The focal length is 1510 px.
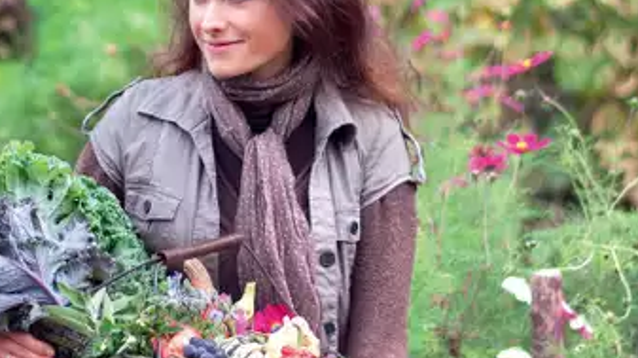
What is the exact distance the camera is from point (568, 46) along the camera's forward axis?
6.88 m

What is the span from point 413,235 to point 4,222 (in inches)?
28.3

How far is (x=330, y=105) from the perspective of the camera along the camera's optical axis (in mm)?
2655

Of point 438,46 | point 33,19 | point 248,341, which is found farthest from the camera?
point 33,19

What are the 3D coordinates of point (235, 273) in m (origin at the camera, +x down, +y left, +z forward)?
(0.16, 0.14, 2.60)

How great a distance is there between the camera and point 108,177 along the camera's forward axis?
2.64 m

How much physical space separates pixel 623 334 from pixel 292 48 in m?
2.15

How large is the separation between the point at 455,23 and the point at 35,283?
423 centimetres

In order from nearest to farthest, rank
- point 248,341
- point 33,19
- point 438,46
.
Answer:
point 248,341, point 438,46, point 33,19

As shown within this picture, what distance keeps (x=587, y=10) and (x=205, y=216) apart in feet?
15.3

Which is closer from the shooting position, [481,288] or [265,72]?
[265,72]

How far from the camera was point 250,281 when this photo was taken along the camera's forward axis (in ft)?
8.42

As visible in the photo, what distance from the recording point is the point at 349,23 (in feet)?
8.88

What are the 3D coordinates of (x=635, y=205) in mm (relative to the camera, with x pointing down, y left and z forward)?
(115, -1375, 6671)

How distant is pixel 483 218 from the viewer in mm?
4470

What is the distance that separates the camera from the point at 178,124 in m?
2.61

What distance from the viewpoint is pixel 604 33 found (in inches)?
272

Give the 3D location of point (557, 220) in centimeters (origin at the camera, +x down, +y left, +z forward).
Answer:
(15, -86, 550)

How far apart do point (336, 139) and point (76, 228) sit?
51cm

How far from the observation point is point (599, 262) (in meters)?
4.43

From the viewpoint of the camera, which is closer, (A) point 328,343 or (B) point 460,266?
(A) point 328,343

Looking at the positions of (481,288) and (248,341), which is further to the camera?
(481,288)

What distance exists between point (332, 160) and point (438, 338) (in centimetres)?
164
